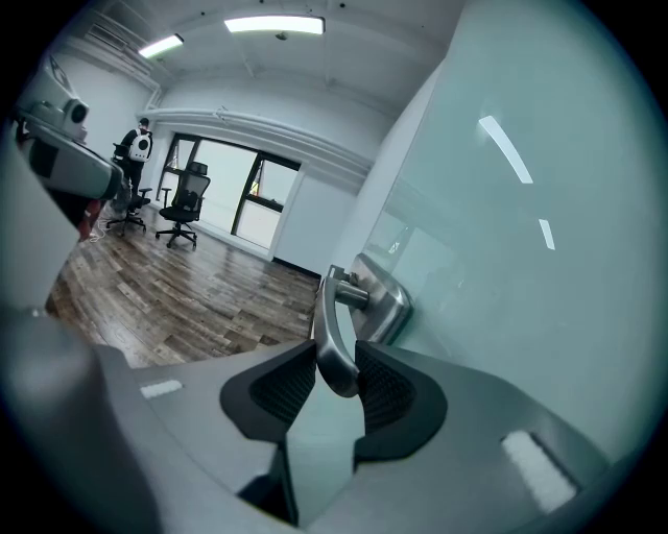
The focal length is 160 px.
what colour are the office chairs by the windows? They're black.
which one is more distant the spot at (x=315, y=278) or the point near (x=384, y=304)
Answer in a sentence. The spot at (x=315, y=278) is the more distant one.
how far away is the point near (x=384, y=304) from the spot at (x=294, y=237)
[metres] Answer in a sentence. It's about 2.38 meters.
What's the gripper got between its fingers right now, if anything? It has a metal door handle between its fingers.
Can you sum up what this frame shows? A wide-angle wrist view of a gripper at work in a bright room with a wooden-look floor, windows and a person in the background.
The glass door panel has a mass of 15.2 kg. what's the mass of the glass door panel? 15.2 kg
